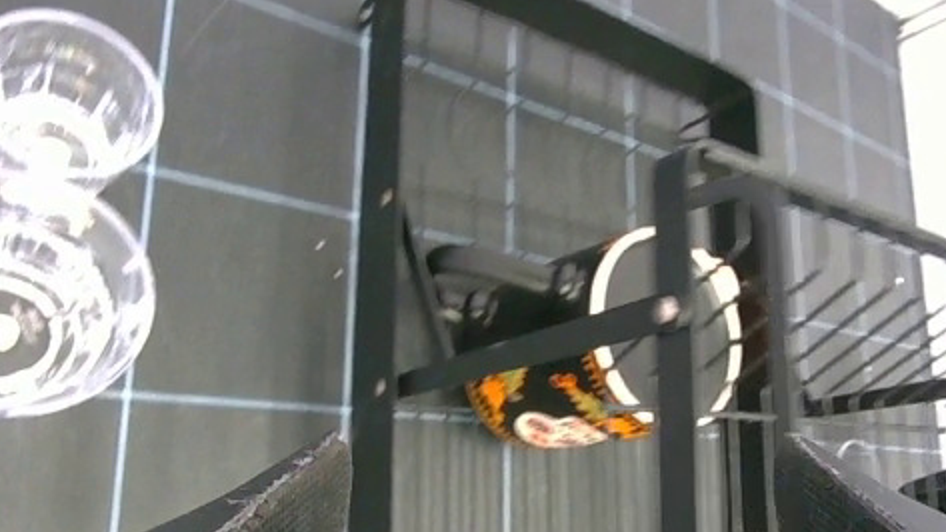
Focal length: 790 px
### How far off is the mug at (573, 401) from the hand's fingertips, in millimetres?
Approx. 228 millimetres

